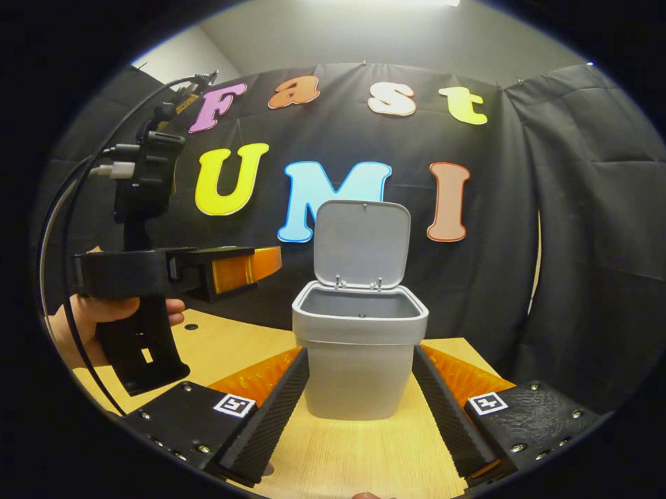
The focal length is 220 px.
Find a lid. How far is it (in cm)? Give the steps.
Pixel: (362, 227)
Endpoints: (314, 242), (408, 246)
Apparent size = √((408 − 314)² + (246 − 242)²) = 94 px
True size ≈ 19.3 cm
Distance from the camera = focal length × true size / apparent size = 220 × 19.3 / 94 = 45.2 cm
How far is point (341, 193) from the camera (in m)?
0.653
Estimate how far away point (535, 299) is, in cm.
60.3
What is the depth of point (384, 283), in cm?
47.2
